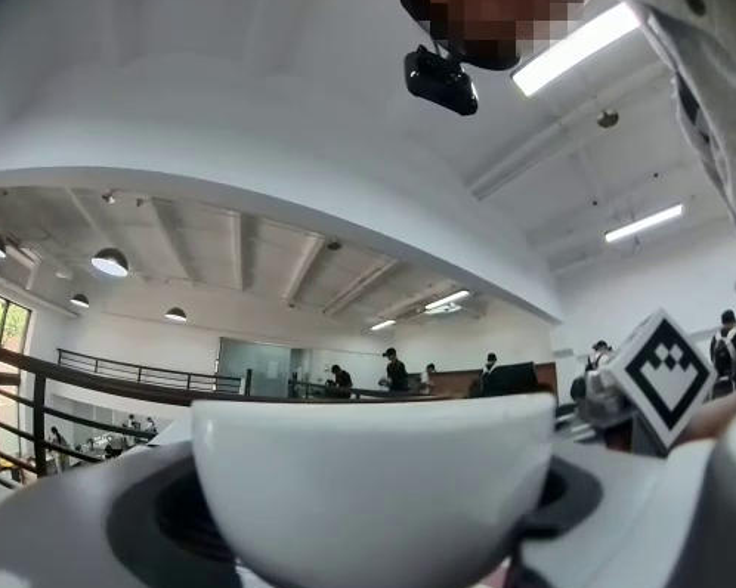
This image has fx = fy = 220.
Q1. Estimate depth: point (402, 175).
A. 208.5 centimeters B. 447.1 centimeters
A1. A

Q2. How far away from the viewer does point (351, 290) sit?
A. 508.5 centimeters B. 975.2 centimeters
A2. A

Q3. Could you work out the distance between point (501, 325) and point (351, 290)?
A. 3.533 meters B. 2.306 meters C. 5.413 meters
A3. A

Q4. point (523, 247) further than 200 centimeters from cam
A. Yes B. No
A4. A

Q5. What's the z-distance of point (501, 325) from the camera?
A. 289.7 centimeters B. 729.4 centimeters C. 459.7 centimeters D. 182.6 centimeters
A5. C

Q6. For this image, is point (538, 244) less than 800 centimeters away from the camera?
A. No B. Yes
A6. B

